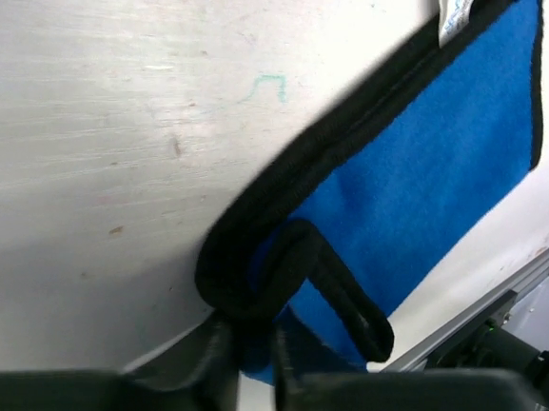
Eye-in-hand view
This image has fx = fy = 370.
Which sideways direction should the gripper take to line up with the royal blue towel at pixel (343, 225)?
Right

Starting from the royal blue towel at pixel (343, 225), which way in the image do you go to reach the white label at pixel (455, 18): up or down?
Up

which direction should the gripper slide sideways so it gets farther from the white label at pixel (455, 18)?
Left

If the gripper travels 4.5 centimeters the way it's pointing, do its fingertips pass the point level with the white label at pixel (455, 18)? (Y/N)
N

